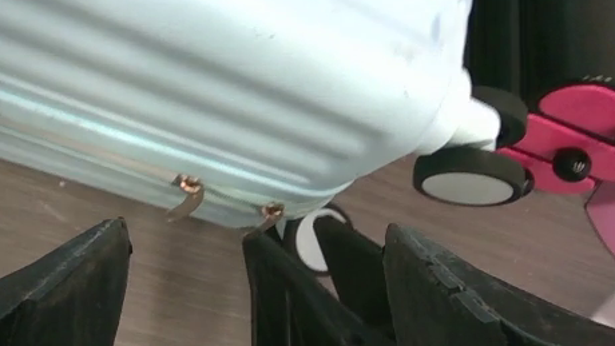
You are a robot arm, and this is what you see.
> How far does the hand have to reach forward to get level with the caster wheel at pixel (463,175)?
9.4 cm
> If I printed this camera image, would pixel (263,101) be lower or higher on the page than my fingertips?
Higher
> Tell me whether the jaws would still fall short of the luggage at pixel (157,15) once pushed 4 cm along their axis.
Yes
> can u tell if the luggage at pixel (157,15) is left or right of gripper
Left
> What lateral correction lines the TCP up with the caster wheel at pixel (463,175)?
10.0 cm right
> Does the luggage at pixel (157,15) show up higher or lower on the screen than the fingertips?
Higher
